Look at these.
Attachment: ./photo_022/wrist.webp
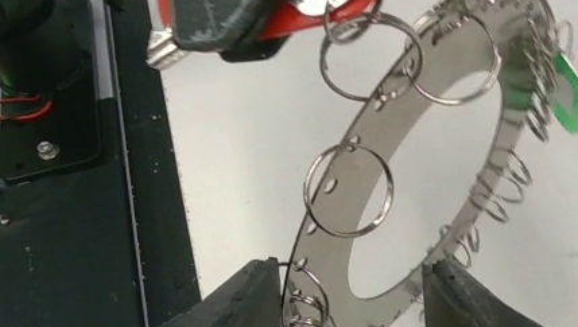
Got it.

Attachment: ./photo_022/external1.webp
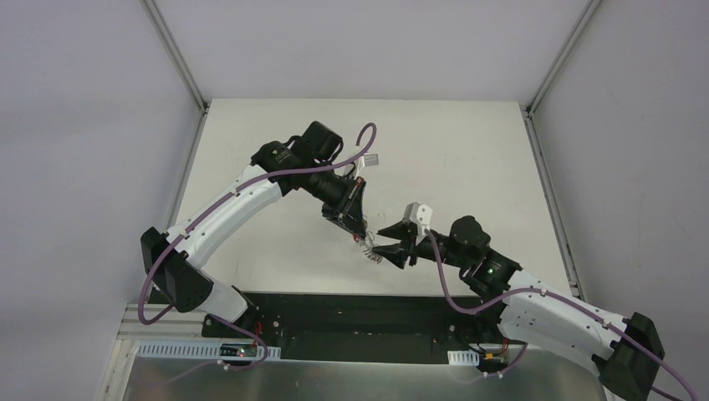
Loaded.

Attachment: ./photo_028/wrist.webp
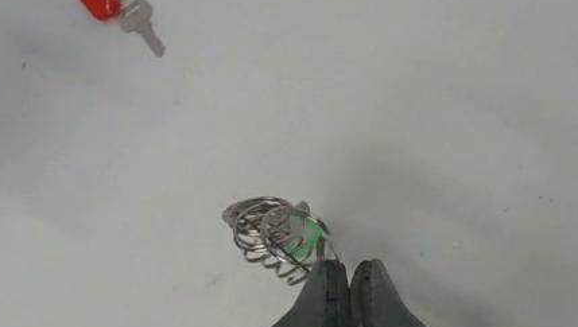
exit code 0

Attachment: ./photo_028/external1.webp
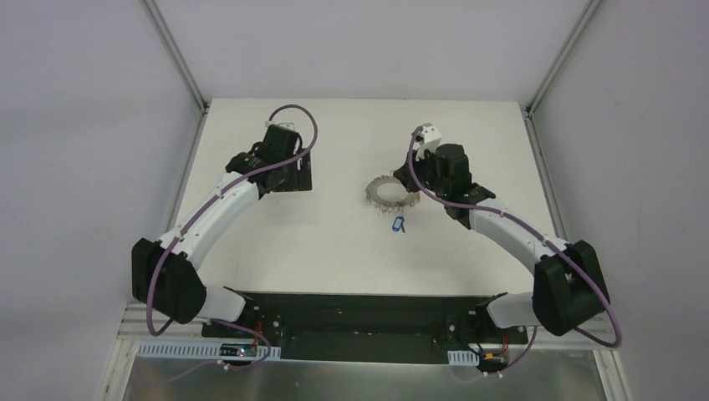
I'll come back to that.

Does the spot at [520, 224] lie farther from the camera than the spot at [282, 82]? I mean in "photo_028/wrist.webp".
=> No.
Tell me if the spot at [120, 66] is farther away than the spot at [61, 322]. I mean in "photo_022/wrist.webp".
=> Yes.
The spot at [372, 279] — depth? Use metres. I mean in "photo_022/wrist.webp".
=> 0.350 m.
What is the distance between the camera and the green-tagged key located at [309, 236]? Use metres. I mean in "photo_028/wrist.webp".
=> It's 0.318 m away.
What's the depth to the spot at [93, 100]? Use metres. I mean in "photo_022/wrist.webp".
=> Looks like 0.461 m.
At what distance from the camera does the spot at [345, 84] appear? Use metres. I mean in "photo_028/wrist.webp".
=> The camera is 0.352 m from the spot at [345, 84].
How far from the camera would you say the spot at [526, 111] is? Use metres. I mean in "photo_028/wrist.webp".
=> I'd say 0.308 m.
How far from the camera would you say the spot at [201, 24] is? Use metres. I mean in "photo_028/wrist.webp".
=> Roughly 0.405 m from the viewpoint.
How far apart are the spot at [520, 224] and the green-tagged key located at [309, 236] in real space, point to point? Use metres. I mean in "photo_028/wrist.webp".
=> Roughly 0.113 m.
